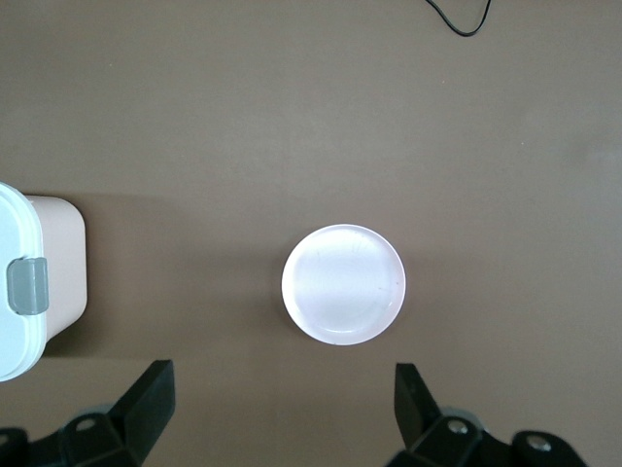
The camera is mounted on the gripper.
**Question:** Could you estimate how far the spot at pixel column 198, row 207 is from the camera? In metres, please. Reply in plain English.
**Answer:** The depth is 0.569m.

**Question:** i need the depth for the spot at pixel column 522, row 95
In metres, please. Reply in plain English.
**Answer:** Estimated at 0.552m.

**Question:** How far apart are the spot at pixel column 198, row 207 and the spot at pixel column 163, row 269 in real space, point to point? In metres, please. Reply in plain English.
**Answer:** About 0.110m.

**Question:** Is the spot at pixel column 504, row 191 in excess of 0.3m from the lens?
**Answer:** yep

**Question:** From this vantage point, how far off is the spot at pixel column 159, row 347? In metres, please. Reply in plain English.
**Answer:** It's 0.592m away.

